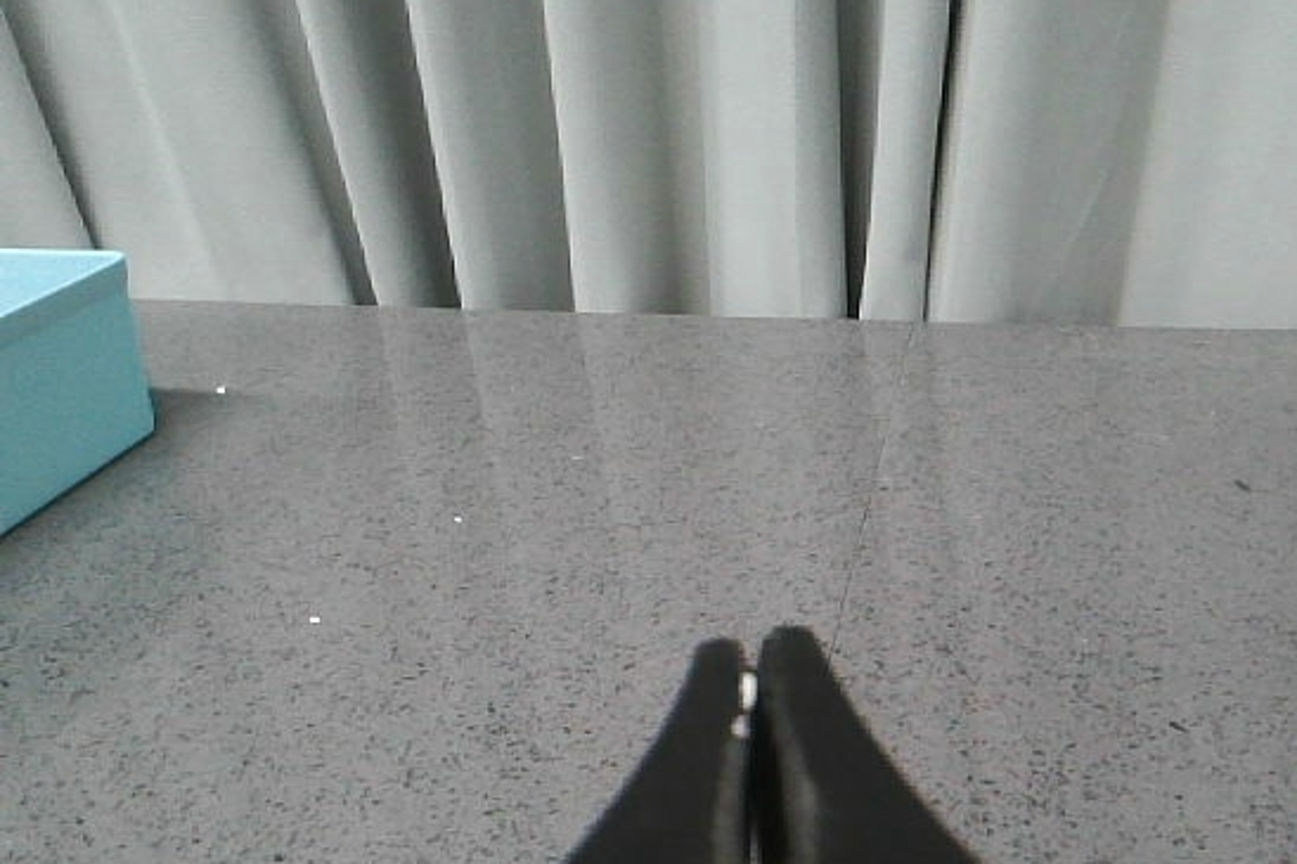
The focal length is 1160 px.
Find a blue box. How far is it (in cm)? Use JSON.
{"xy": [76, 405], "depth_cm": 59.5}
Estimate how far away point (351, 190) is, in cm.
79.2
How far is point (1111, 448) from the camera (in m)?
0.577
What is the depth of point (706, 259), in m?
0.777
